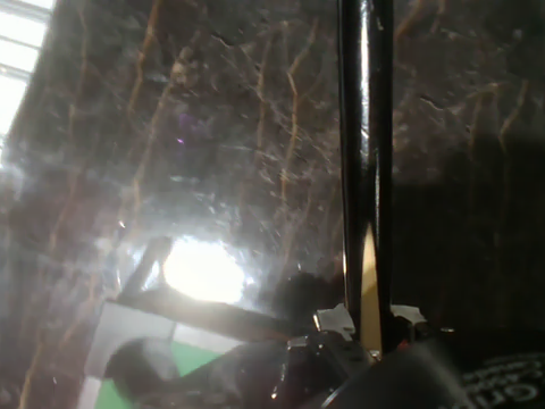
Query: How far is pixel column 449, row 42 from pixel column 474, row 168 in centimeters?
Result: 8.7
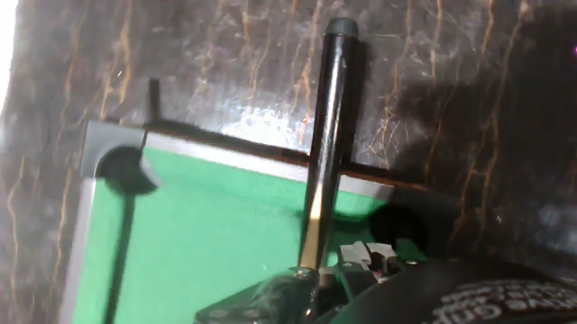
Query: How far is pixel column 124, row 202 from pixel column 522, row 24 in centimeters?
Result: 31.5
